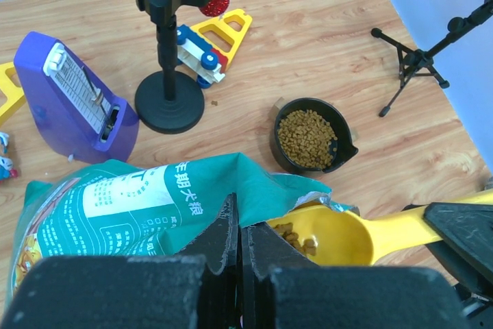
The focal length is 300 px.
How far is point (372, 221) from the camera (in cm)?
19.4
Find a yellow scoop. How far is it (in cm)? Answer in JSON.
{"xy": [355, 240], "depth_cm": 19.9}
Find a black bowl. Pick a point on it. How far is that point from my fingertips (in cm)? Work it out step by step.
Where the fingertips would meet: at (240, 202), depth ≈ 14.9 cm
Black bowl: at (345, 152), depth ≈ 46.4 cm
Ahead = object depth - fingertip depth = 46.4 - 14.9 = 31.5 cm
Right of the fingertips ≈ 16.2 cm
Down from the fingertips ≈ -4.1 cm
Total distance = √(ahead² + right² + down²) = √(31.5² + 16.2² + (-4.1)²) = 35.7 cm
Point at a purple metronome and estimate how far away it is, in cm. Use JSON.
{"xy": [85, 119], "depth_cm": 34.1}
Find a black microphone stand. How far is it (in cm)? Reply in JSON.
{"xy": [418, 59], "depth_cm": 54.0}
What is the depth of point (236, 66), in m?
0.53
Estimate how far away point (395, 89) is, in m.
0.59
